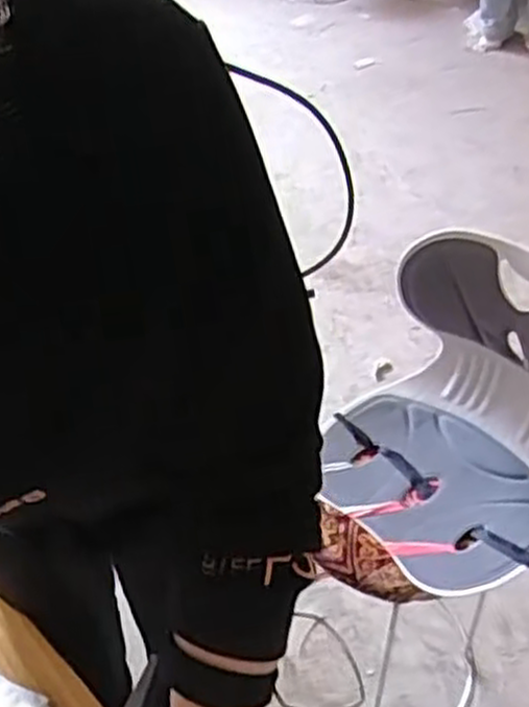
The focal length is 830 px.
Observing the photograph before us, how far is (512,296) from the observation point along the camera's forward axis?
1.089m

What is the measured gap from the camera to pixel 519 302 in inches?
42.94

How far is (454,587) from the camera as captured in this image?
1.034 meters

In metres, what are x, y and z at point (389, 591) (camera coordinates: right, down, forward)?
(0.159, 0.302, 1.049)

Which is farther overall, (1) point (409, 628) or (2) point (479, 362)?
(1) point (409, 628)

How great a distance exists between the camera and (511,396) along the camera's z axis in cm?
119.3

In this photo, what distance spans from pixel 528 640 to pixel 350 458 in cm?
53.7

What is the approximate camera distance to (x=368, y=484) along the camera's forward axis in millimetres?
1164

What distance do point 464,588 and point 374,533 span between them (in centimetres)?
13.5

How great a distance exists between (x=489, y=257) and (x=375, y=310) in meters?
1.135

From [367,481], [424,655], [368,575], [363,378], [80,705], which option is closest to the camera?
[80,705]

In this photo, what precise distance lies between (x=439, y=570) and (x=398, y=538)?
6.9 cm

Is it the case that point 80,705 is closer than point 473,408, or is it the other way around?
point 80,705

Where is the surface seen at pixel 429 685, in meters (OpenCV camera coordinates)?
(0.275, 0.554, 1.383)

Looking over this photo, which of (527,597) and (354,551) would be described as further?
(527,597)

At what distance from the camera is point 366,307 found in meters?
2.213

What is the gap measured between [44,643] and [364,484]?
1.602 feet

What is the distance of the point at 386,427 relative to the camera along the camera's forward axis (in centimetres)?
123.2

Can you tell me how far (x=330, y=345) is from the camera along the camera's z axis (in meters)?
2.079

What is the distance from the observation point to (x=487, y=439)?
1.217m

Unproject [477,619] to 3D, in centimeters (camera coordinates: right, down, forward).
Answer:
(37.1, 46.4, 144.8)

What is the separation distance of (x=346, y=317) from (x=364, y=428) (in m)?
0.977

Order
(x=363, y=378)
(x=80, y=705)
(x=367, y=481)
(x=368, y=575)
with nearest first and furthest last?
1. (x=80, y=705)
2. (x=368, y=575)
3. (x=367, y=481)
4. (x=363, y=378)
